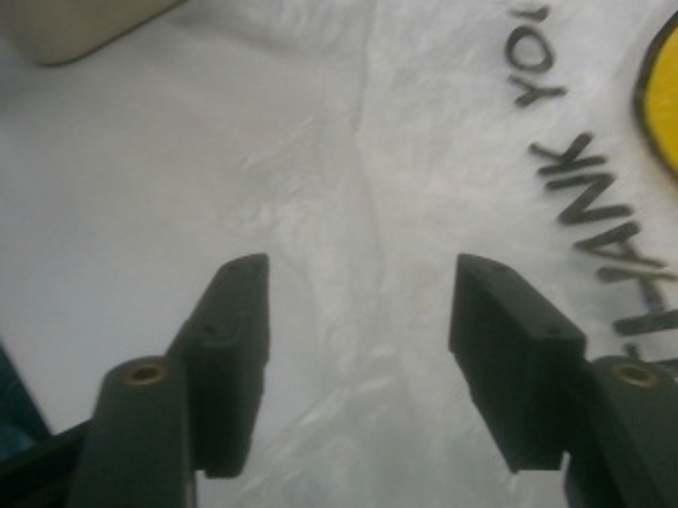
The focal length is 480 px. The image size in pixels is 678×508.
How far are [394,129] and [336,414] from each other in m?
0.138

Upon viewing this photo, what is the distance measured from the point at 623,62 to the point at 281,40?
184mm

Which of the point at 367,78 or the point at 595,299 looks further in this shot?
the point at 367,78

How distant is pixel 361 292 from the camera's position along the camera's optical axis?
18.8 centimetres

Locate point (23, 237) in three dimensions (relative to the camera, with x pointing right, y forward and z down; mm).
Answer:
(-150, 220, -8)

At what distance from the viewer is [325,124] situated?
24.3 cm

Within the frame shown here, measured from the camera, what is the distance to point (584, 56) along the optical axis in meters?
0.246

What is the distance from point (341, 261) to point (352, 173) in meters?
0.048

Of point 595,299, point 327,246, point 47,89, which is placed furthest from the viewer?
point 47,89

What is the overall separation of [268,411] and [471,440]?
6.8 centimetres

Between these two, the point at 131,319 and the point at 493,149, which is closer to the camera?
the point at 131,319

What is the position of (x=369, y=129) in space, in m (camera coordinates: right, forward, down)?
(0.015, 0.237, -0.061)

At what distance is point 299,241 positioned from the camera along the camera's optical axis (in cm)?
20.4

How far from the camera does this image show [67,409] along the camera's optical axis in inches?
6.76

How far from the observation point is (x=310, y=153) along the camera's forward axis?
0.765 ft

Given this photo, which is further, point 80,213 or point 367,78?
point 367,78

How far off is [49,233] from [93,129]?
0.233 ft

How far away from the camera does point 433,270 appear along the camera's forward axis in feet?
0.624

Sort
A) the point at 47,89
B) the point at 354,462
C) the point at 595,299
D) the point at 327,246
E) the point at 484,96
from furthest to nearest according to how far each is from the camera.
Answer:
the point at 47,89 > the point at 484,96 > the point at 327,246 > the point at 595,299 > the point at 354,462

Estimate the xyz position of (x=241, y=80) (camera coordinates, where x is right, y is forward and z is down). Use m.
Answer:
(-0.055, 0.271, -0.099)

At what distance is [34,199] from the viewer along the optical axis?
234 mm

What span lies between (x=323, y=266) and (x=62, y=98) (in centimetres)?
20.2

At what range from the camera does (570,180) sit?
20.5 centimetres
